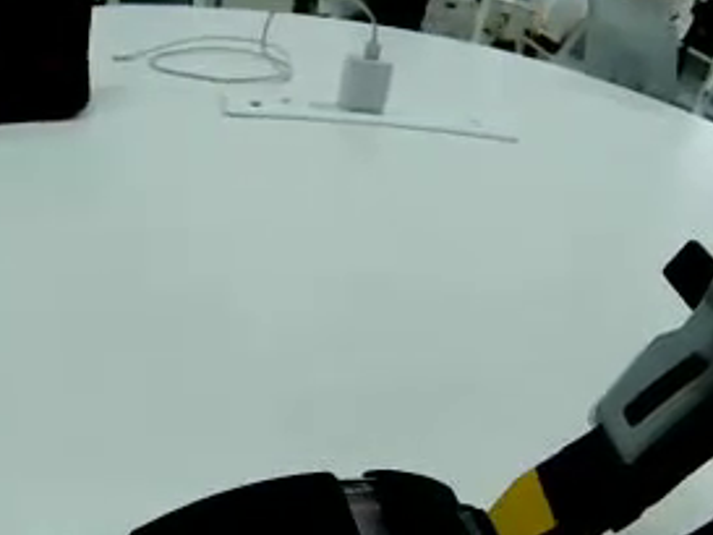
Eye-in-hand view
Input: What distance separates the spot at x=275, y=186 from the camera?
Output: 13.6 inches
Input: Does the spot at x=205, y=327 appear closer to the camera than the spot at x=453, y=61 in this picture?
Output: yes
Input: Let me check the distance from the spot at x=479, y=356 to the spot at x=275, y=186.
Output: 6.7 inches
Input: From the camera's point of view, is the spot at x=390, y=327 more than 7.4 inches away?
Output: yes
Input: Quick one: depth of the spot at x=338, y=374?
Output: 8.7 inches
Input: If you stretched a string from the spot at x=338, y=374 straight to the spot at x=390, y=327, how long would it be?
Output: 1.7 inches
